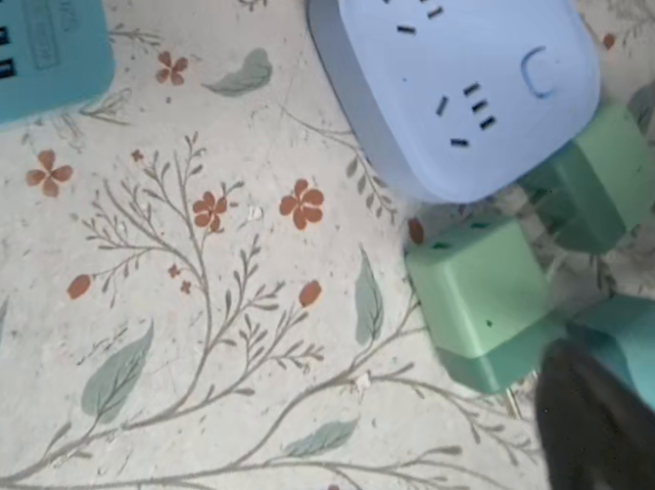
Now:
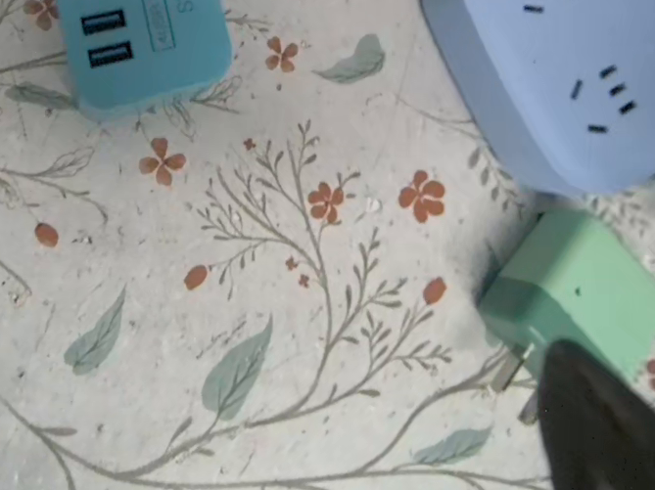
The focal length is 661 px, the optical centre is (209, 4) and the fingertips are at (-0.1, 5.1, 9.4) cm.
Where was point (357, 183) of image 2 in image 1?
[241, 192]
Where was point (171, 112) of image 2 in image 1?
[60, 125]
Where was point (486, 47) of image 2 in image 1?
[361, 65]
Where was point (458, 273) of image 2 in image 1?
[333, 276]
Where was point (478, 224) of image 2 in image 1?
[353, 229]
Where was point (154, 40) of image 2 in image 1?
[37, 58]
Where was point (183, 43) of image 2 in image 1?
[67, 61]
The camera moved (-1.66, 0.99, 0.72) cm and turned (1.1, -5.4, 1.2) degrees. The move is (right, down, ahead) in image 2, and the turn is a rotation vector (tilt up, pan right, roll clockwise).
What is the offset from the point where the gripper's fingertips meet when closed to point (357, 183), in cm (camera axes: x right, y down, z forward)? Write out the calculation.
Same point in image 1: (241, 192)
Lens distortion: small
Corrected for the turn = (241, 192) rotated by (-1.1, 5.4, -1.2) degrees = (308, 206)
Parallax in x = 308 − 357 = -49 px
Pixels from centre = 308 − 209 = 99 px
Depth = (focal length × move right − pixels from centre × move ahead) / parallax = (661 × (-1.66) − 99 × 0.72) / (-49) = (-1097.26 − 71.28) / (-49) = -1168.54 / (-49) = 23.8 cm
Right of the camera ≈ 5.4 cm
Down from the camera ≈ 6.0 cm
Offset = (right, down, depth) − fingertips = (5.4, 6.0, 23.8) − (-0.1, 5.1, 9.4) = (5.5, 0.9, 14.4) cm
Would the fingertips close on that exact spot? no
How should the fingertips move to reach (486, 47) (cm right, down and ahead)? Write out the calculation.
Same point in image 1: (361, 65)
Lens distortion: small
Corrected for the turn = (361, 65) rotated by (-1.1, 5.4, -1.2) degrees = (430, 76)
Parallax in x = 430 − 486 = -56 px
Pixels from centre = 430 − 209 = 221 px
Depth = (focal length × move right − pixels from centre × move ahead) / parallax = (661 × (-1.66) − 221 × 0.72) / (-56) = (-1097.26 − 159.12) / (-56) = -1256.38 / (-56) = 22.4 cm
Right of the camera = (x − centre x) × depth / focal length = (486 − 209) × 22.4 / 661 = 9.4 cm
Down from the camera = (y − centre y) × depth / focal length = (47 − 4) × 22.4 / 661 = 1.5 cm
Offset = (right, down, depth) − fingertips = (9.4, 1.5, 22.4) − (-0.1, 5.1, 9.4) = (9.5, -3.6, 13.0) cm
Would the fingertips close on that exact spot? no
